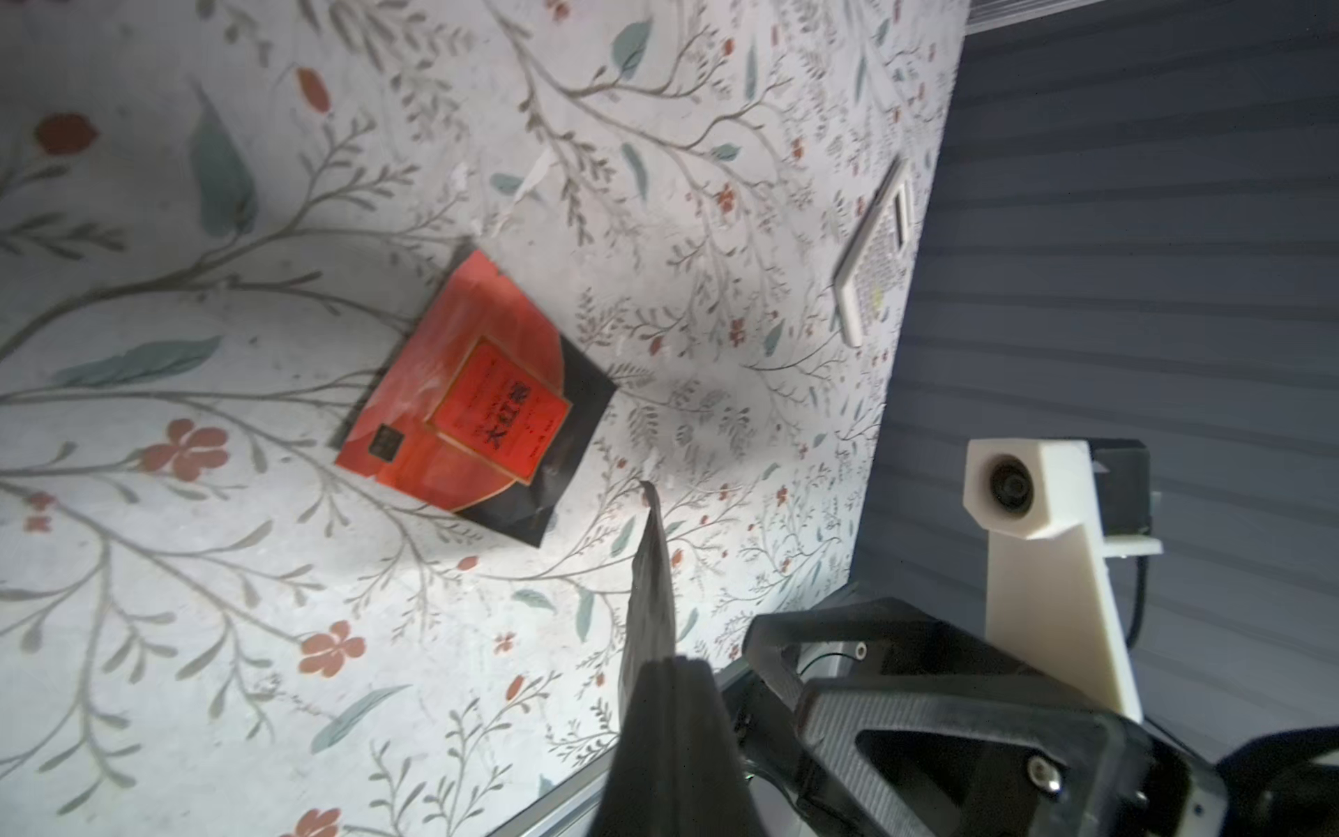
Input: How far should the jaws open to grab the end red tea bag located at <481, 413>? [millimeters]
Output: I'd say 86 millimeters.
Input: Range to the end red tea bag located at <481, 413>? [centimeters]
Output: About 17.6 centimeters from the camera.
